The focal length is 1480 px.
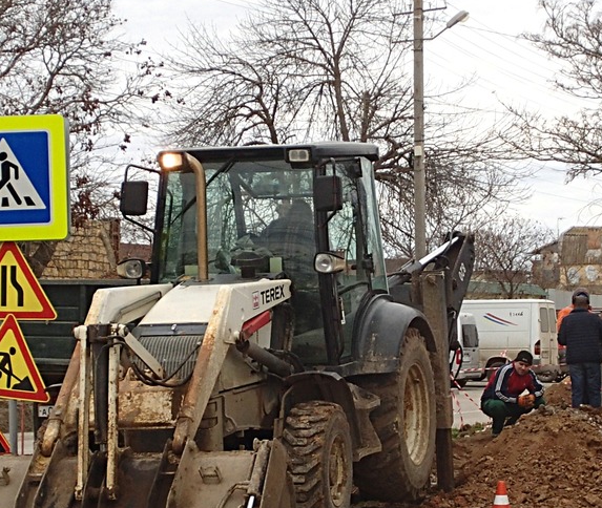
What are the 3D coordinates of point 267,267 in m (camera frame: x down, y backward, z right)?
(0.11, -11.91, -0.27)

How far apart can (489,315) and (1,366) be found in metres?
34.0

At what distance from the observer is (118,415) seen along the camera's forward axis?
10087 millimetres

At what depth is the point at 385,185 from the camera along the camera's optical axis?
39.7 metres

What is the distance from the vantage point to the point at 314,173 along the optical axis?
12114 millimetres

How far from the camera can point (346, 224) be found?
12.6 meters

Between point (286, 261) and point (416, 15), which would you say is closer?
point (286, 261)

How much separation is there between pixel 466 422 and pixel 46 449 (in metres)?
19.1

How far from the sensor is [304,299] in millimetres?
11918

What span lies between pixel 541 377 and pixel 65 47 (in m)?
18.4

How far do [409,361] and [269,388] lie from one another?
2.11 meters

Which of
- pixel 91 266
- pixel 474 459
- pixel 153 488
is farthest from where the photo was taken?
pixel 91 266

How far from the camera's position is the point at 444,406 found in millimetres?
13922

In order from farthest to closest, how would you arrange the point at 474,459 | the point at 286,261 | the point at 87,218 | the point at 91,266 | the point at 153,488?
the point at 91,266
the point at 87,218
the point at 474,459
the point at 286,261
the point at 153,488

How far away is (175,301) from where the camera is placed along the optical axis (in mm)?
11022

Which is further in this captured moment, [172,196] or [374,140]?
[374,140]

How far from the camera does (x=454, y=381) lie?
20627 millimetres

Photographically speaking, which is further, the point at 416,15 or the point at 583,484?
the point at 416,15

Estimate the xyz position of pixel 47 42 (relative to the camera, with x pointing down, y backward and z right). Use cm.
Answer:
(-442, -3080, -529)

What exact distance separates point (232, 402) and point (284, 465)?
3.49ft

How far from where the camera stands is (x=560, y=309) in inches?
2568

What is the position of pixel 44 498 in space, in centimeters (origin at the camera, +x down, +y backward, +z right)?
(162, -979, -170)

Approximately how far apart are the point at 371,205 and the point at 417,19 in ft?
73.6
